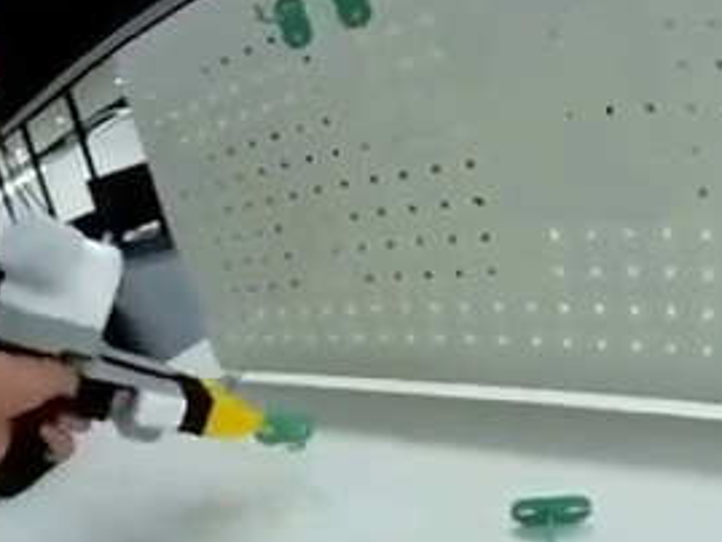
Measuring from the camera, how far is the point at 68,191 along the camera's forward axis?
17.081 ft

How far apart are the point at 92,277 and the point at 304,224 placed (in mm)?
213

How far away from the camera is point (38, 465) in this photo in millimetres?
463

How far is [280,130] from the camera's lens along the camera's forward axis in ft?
1.480

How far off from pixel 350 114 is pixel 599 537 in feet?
1.063

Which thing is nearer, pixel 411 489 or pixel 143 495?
pixel 411 489

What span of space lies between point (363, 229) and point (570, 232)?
0.524 feet

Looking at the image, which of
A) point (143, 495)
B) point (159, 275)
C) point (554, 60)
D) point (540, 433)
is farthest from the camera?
point (159, 275)

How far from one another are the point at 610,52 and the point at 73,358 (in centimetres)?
36.1

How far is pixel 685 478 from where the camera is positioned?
28.3 centimetres

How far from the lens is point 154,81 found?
1.634 ft

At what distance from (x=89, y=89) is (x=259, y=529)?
539.1cm

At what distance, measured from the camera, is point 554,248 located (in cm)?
37.0

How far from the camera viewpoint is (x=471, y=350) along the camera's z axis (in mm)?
429

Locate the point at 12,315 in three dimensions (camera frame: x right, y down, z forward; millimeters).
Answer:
(-182, 15, 259)

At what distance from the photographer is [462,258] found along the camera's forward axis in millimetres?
409

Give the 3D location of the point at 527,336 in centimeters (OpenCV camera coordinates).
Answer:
(12.1, 4.3, 40.0)

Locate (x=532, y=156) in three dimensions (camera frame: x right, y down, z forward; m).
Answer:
(0.112, -0.079, 0.358)

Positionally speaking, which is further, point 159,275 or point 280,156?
point 159,275

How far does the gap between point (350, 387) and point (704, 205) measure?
33.6 centimetres

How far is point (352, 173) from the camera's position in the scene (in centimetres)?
43.1

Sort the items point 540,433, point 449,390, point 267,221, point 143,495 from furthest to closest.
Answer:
point 267,221 → point 449,390 → point 143,495 → point 540,433

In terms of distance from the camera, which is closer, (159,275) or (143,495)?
(143,495)
